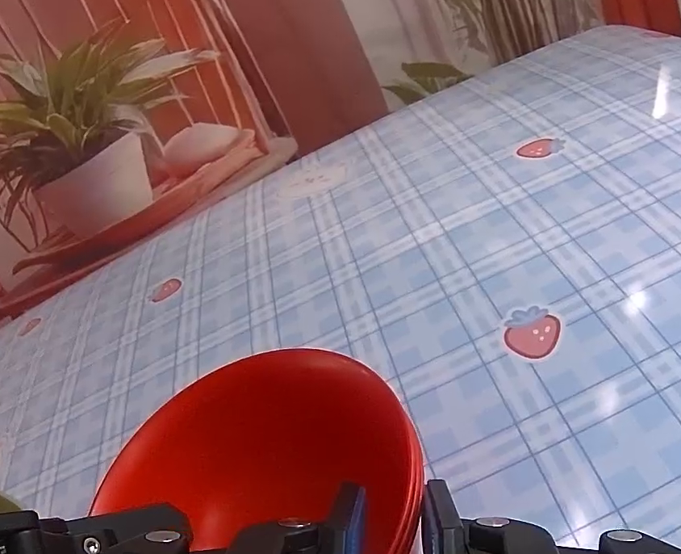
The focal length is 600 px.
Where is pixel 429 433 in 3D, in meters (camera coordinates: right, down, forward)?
(0.034, 0.060, 0.224)

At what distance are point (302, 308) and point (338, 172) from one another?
154mm

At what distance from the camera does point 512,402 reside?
218 mm

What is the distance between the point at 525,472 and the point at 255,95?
54.2 cm

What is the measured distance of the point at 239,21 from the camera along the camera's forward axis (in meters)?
0.587

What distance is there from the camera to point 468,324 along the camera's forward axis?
26.1 cm

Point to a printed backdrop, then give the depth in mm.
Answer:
(112,31), 561 mm

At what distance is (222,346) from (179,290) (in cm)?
9.6

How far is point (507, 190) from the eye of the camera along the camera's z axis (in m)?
0.332

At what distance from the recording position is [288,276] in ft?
1.174

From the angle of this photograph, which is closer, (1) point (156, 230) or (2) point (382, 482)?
(2) point (382, 482)

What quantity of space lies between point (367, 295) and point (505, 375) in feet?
0.323

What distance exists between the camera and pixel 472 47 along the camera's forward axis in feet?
2.098

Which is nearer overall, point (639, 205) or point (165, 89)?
point (639, 205)

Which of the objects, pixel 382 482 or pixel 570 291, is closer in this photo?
pixel 382 482

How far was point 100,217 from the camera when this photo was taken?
65.8 centimetres

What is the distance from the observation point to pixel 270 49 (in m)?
0.611

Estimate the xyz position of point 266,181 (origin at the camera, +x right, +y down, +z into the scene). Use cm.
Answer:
(-6.3, -8.1, 50.7)
